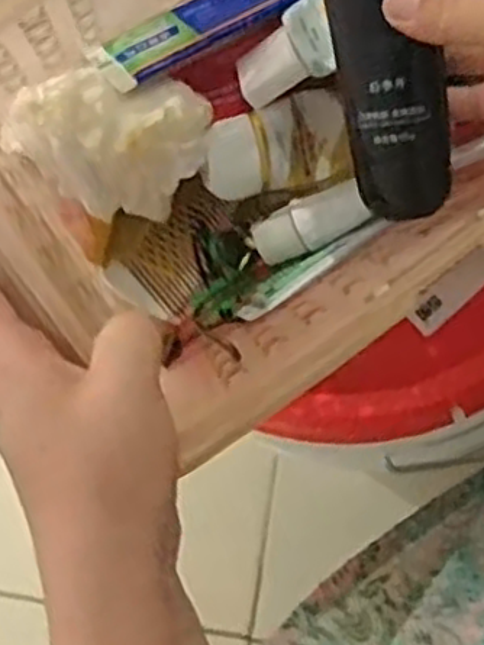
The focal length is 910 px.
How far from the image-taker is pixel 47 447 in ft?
1.01

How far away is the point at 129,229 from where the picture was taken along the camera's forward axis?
437 millimetres

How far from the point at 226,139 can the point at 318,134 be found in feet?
0.15

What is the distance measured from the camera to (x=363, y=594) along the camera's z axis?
0.53 metres

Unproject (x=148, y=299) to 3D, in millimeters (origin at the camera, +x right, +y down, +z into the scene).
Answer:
(-45, -12, 449)

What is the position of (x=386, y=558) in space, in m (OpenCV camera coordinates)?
(0.085, 0.137, 0.545)

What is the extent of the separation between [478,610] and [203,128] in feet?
1.01

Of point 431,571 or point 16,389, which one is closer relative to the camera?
point 16,389

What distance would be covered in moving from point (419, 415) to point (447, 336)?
0.04 m

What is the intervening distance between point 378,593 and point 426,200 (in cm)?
27.1

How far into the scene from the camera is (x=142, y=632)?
305 millimetres

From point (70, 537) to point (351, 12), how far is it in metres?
0.21

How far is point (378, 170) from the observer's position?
0.36m

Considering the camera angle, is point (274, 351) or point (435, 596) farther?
point (435, 596)

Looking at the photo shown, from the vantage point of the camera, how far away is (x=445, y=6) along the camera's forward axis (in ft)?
1.02

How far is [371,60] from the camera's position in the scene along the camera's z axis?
1.130 feet

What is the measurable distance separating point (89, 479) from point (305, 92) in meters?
0.21

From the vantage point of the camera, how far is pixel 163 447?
317 millimetres

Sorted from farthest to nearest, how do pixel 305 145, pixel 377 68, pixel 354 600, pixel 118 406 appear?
pixel 354 600, pixel 305 145, pixel 377 68, pixel 118 406

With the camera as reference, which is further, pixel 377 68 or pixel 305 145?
pixel 305 145

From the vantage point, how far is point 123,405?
0.31 metres

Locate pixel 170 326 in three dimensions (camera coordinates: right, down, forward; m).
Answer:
(-0.034, 0.001, 0.450)

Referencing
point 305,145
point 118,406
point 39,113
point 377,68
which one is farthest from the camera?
point 305,145
